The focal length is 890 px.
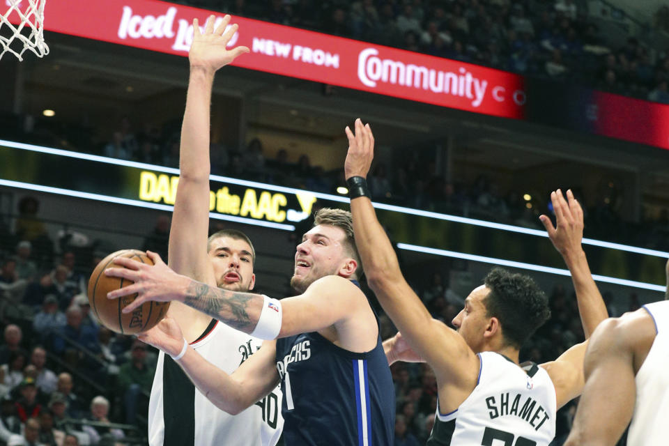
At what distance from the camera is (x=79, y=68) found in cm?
1867

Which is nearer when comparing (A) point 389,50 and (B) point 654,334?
(B) point 654,334

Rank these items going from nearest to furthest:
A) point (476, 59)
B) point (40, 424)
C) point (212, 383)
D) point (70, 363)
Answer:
point (212, 383) < point (40, 424) < point (70, 363) < point (476, 59)

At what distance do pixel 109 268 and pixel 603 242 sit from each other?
15279mm

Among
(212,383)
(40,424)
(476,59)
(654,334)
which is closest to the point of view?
(654,334)

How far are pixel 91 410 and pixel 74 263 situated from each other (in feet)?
10.0

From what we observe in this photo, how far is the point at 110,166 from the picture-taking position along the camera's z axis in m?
13.9

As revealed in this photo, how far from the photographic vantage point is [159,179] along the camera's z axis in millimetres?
14031

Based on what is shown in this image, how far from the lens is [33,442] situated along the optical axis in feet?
29.8

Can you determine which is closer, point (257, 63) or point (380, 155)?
point (257, 63)

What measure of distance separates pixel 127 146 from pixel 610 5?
483 inches

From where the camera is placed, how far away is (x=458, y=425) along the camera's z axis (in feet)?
10.4

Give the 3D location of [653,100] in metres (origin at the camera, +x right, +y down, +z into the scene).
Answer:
(5.84, -2.24, 16.38)

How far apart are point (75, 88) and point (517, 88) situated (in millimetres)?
9775

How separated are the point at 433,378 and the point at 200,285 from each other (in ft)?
35.0

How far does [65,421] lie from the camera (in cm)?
948

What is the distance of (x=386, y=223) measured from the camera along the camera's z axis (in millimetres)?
15328

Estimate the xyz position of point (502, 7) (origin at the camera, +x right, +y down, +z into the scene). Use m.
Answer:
(3.64, -4.66, 19.33)

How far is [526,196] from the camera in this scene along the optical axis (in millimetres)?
20172

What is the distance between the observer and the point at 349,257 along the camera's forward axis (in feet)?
11.9

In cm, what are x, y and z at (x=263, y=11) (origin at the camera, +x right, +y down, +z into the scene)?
(-115, -341, 1441)

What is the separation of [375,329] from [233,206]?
1100 centimetres

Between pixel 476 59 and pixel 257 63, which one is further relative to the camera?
pixel 476 59
